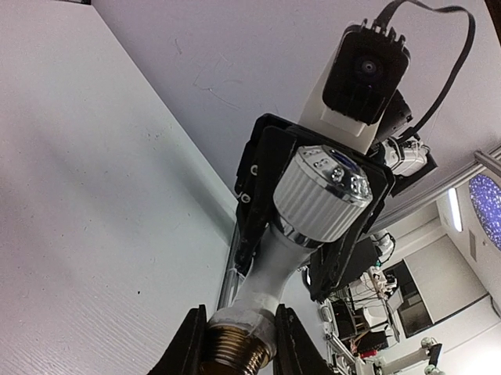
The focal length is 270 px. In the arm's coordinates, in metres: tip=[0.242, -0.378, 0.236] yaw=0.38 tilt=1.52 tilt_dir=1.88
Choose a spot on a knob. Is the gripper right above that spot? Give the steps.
Knob: at (322, 193)
Going straight down, the gripper lands at: (46, 361)
Offset right in the image ≈ -0.018 m, ignoring height (the point only appears right of the landing spot because of the viewpoint)
Offset up in the image ≈ 0.022 m
Image right, in the arm's axes = (cos(yaw), sin(yaw)) = (cos(0.38), sin(0.38)) = (0.929, 0.371)
Image up, in the arm's axes = (-sin(yaw), cos(yaw)) = (-0.371, 0.929)
Move = offset right · image right + offset up · image up = -0.018 · (0.929, 0.371) + 0.022 · (-0.371, 0.929) = (-0.025, 0.014) m
New position = tip + move = (0.242, -0.378) + (-0.025, 0.014) = (0.217, -0.364) m
Distance to move = √((-0.025)² + 0.014²) = 0.029 m
Lined up (within 0.02 m)? 0.029 ≥ 0.02, so no
